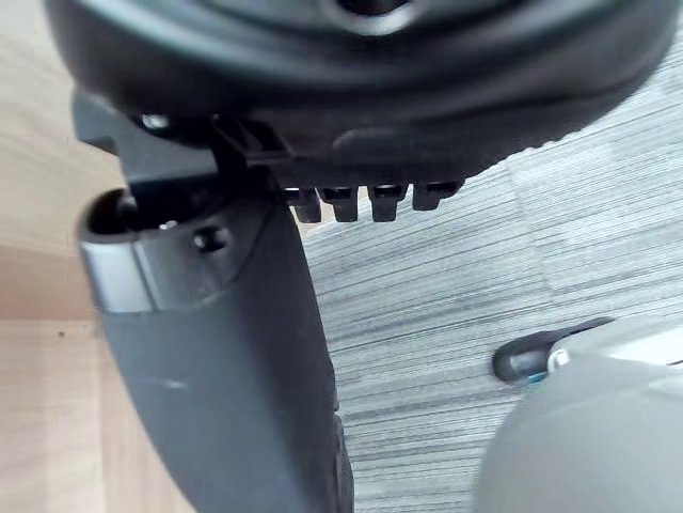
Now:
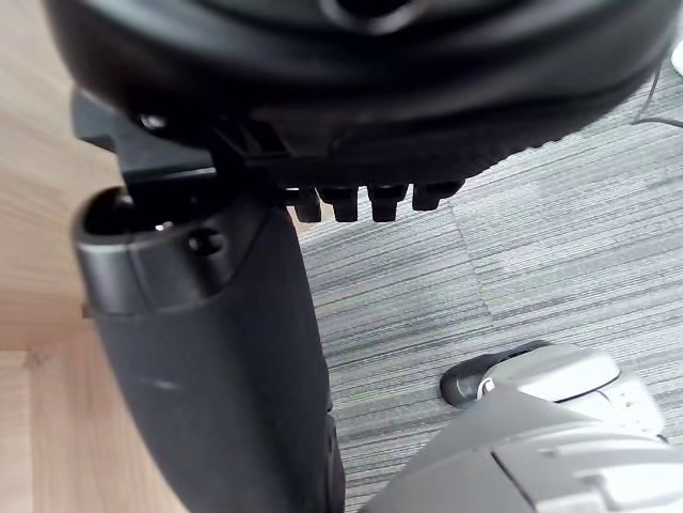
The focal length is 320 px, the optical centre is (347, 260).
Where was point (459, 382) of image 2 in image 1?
[513, 358]
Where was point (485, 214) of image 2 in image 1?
[548, 181]
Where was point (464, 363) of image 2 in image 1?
[519, 340]
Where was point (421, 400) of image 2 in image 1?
[470, 376]
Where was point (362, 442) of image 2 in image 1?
[409, 415]
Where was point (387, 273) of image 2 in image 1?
[438, 246]
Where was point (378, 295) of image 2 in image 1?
[426, 269]
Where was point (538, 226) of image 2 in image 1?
[609, 193]
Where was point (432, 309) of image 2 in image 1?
[486, 284]
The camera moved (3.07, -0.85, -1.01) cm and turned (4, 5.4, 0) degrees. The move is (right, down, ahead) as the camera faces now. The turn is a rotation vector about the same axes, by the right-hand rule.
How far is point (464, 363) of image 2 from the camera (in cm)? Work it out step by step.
Same point in image 1: (519, 340)
Lens distortion: small
Corrected for the turn = (519, 340) rotated by (-4, -5.4, 0) degrees = (485, 360)
Shift in x = 485 - 464 = 21 px
Pixels from centre = 485 - 347 = 138 px
Depth = (focal length × move right - pixels from centre × move ahead) / shift = (320 × 3.07 - 138 × (-1.01)) / 21 = (982.4 - (-139.38)) / 21 = 1121.78 / 21 = 53.4 cm
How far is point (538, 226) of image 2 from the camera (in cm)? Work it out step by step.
Same point in image 1: (609, 193)
Lens distortion: small
Corrected for the turn = (609, 193) rotated by (-4, -5.4, 0) degrees = (560, 220)
Shift in x = 560 - 538 = 22 px
Pixels from centre = 560 - 347 = 213 px
Depth = (focal length × move right - pixels from centre × move ahead) / shift = (320 × 3.07 - 213 × (-1.01)) / 22 = (982.4 - (-215.13)) / 22 = 1197.53 / 22 = 54.4 cm
